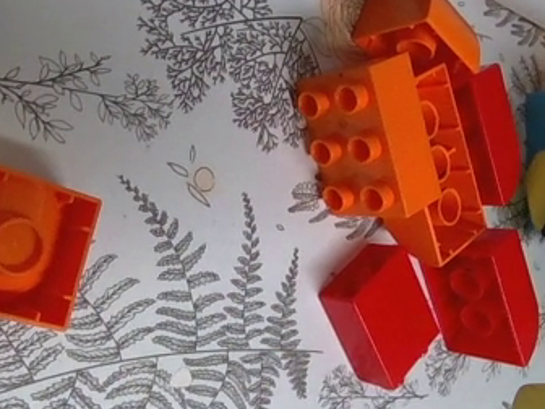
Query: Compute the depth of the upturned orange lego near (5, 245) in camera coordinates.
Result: Its depth is about 13.3cm.
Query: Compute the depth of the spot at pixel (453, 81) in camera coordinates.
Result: Its depth is about 23.0cm.
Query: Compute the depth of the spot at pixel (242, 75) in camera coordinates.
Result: Its depth is about 19.7cm.
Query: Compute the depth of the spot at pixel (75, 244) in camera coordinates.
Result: Its depth is about 14.3cm.
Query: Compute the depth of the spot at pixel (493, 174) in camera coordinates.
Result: Its depth is about 23.3cm.
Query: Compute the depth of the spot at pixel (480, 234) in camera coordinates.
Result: Its depth is about 24.4cm.
